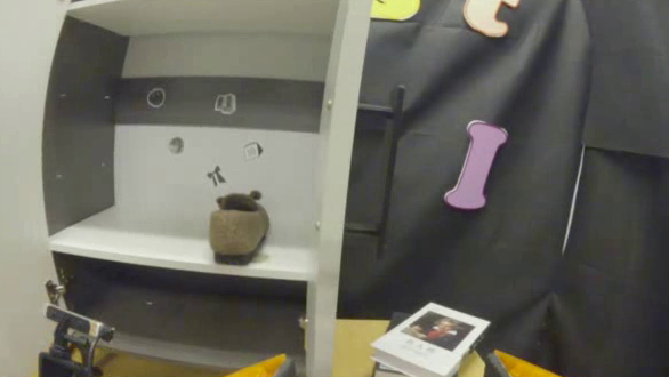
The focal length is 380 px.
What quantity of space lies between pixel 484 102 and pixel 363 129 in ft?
1.226

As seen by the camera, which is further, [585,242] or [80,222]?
[585,242]

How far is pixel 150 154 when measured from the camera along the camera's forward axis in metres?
0.753

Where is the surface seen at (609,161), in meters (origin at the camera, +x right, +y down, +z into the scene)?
(0.821, -0.114, 0.875)

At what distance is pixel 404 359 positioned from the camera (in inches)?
25.30

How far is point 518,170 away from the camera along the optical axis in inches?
40.27

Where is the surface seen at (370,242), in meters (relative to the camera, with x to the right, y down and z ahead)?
(0.105, 0.181, 1.059)

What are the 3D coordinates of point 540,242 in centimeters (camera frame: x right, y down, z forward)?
(67.8, 19.5, 105.4)

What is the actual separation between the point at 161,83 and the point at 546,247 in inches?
48.95

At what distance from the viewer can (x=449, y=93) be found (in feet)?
3.260

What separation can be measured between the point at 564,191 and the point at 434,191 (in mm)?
453

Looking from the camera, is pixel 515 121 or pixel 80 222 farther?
pixel 515 121

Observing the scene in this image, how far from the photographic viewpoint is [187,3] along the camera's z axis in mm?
490

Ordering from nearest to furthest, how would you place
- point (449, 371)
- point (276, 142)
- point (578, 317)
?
point (449, 371)
point (276, 142)
point (578, 317)

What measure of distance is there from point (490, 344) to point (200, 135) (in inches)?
47.69

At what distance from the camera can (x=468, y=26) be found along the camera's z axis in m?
0.956

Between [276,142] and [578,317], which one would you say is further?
[578,317]

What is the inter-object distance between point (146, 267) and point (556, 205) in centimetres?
121.8

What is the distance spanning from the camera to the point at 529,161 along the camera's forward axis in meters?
1.017

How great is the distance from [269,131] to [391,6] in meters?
0.581

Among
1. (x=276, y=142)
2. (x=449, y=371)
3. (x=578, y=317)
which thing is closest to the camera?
(x=449, y=371)

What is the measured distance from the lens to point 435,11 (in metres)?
0.948

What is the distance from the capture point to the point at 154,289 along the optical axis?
2.454 feet
